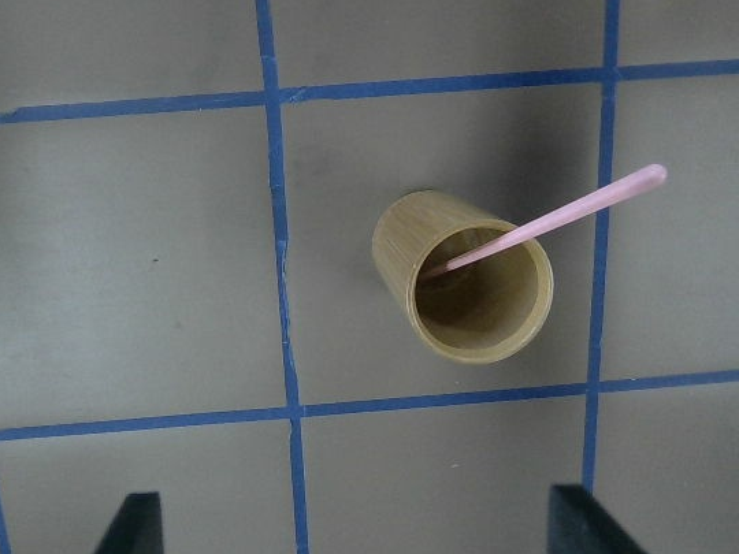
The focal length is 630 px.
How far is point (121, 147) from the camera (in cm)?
44.4
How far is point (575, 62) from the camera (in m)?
0.444
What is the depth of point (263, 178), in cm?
45.4
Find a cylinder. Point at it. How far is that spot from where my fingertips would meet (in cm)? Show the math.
Where the fingertips would meet: at (352, 505), depth ≈ 16.0 cm
Cylinder: at (479, 312), depth ≈ 41.1 cm
Ahead = object depth - fingertip depth = 41.1 - 16.0 = 25.1 cm
Right of the fingertips ≈ 10.0 cm
Down from the fingertips ≈ -3.1 cm
Total distance = √(ahead² + right² + down²) = √(25.1² + 10.0² + (-3.1)²) = 27.2 cm
